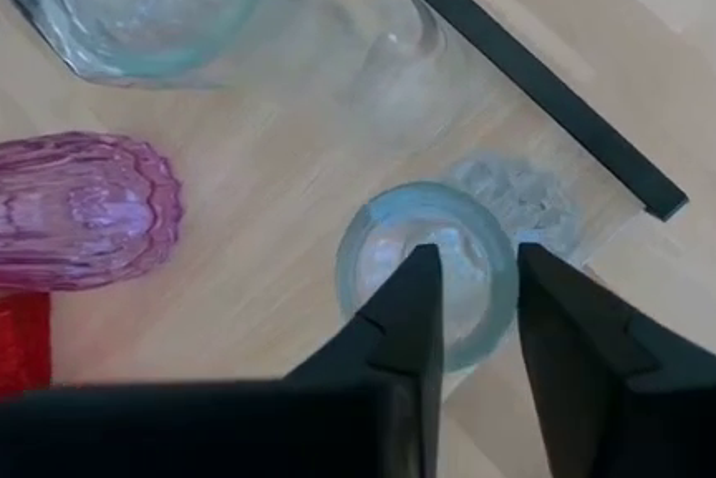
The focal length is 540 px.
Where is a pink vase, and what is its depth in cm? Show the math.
Location: (47, 211)
Edge pixels: (36, 138), (36, 289)
Apparent span = 289 - 138 = 151 px
Actual span: about 5.9 cm
Distance from the camera = focal length * actual span / apparent span = 540 * 5.9 / 151 = 21.1 cm
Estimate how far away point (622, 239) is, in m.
0.346
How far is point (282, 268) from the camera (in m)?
0.241
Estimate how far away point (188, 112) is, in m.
0.250
